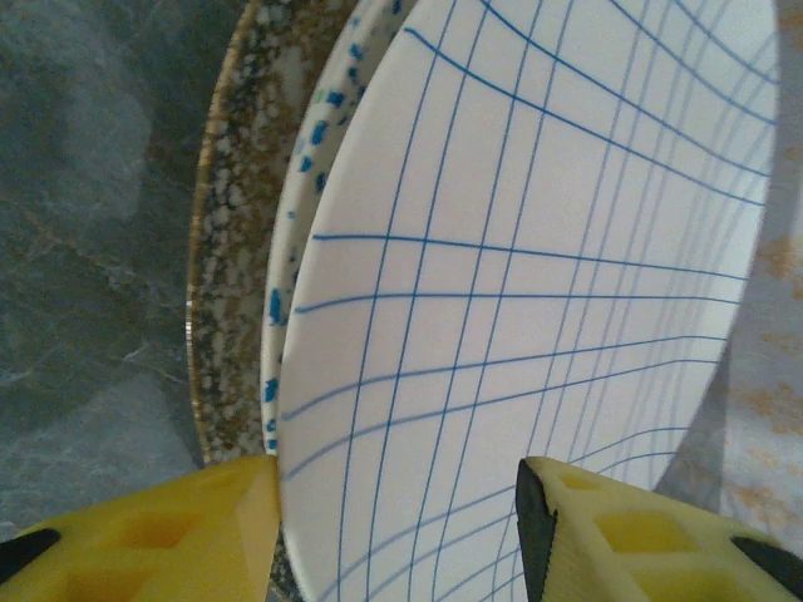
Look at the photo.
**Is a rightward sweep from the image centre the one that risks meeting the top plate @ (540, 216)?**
Yes.

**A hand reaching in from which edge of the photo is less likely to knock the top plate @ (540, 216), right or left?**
Left.

